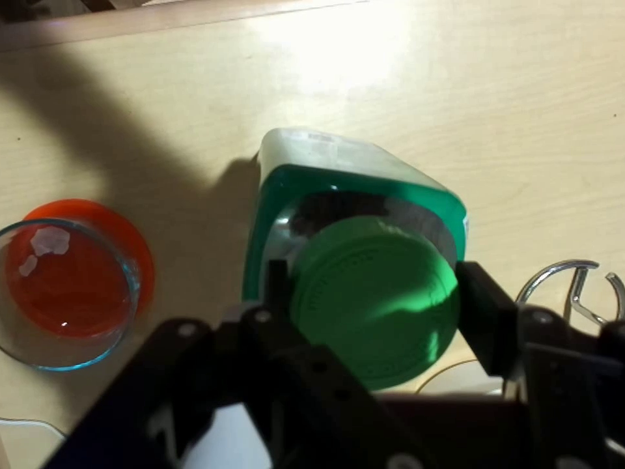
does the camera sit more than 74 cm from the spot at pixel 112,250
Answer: No.
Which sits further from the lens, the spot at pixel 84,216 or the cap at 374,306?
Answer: The spot at pixel 84,216.
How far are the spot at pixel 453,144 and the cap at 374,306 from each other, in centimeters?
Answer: 41.0 cm.
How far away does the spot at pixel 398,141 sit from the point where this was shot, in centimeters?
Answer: 51.0 cm.
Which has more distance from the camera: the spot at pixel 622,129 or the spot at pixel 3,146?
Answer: The spot at pixel 622,129.
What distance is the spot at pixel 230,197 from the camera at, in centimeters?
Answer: 50.2 cm.
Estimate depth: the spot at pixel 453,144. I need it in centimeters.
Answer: 51.9 cm.
